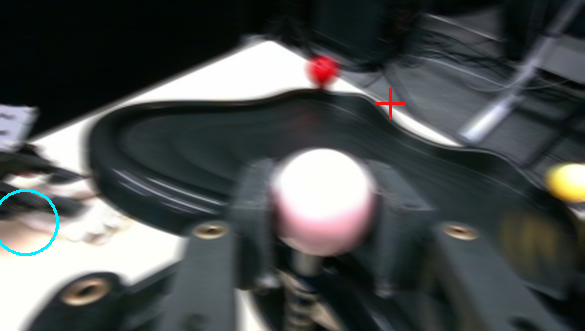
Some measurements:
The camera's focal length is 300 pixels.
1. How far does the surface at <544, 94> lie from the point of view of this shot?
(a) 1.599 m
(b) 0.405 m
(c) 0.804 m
a
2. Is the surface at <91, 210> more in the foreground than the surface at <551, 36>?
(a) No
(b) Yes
b
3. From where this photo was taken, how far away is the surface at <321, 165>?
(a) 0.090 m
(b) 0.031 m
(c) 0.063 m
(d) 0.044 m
a
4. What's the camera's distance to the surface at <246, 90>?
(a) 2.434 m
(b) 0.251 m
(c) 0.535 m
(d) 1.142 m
c
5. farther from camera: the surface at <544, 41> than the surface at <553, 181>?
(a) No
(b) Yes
b
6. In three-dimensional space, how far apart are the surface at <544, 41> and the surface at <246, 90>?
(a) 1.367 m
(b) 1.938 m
a
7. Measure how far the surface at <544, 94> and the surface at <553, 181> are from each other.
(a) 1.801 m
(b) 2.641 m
a
